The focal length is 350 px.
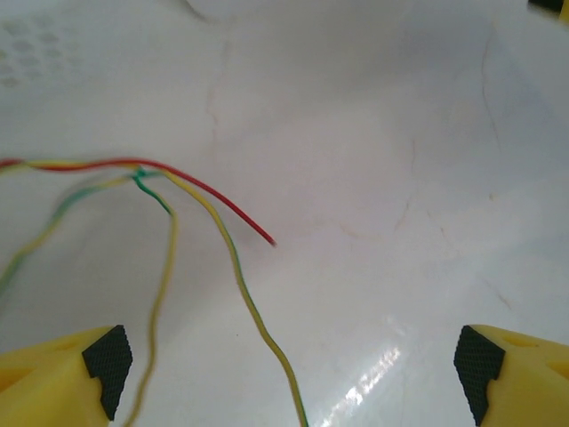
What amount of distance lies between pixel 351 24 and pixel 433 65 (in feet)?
0.29

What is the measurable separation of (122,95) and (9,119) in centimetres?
6.0

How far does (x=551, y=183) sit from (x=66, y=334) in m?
0.41

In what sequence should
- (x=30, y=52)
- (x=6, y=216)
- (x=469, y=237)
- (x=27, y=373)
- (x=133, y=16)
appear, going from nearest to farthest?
1. (x=27, y=373)
2. (x=6, y=216)
3. (x=30, y=52)
4. (x=133, y=16)
5. (x=469, y=237)

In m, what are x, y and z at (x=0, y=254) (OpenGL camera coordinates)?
(-0.140, -0.021, -0.170)

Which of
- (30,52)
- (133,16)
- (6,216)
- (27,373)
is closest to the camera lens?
(27,373)

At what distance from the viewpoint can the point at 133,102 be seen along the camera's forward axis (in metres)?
0.22

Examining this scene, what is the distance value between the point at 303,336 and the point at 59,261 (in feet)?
0.46

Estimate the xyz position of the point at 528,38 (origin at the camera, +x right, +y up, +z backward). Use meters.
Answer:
(0.283, 0.202, -0.402)

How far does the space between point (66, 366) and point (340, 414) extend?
0.575 ft

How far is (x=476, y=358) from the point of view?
85 mm

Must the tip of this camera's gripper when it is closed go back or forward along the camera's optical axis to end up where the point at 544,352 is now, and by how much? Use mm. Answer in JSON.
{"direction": "back", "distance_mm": 21}

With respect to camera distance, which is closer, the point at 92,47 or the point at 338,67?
the point at 92,47

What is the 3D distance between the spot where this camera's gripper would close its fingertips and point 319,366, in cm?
12.8

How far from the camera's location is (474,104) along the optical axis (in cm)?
33.1

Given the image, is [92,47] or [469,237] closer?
[92,47]

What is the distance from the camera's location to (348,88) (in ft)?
0.92

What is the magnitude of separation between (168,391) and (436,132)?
278mm

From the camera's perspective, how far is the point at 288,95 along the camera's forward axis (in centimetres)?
25.9

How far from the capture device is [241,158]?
23.0cm

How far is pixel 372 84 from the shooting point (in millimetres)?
292

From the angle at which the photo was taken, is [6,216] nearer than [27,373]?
No

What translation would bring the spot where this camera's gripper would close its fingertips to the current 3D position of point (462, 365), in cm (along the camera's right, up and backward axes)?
(4.5, -0.5, 0.2)

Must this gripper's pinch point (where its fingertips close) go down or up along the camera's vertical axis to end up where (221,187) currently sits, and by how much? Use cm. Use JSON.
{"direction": "up", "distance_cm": 5.1}

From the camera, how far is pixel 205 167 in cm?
22.0

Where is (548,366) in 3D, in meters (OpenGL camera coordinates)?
(0.051, -0.030, -0.068)

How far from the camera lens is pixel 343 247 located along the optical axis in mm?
236
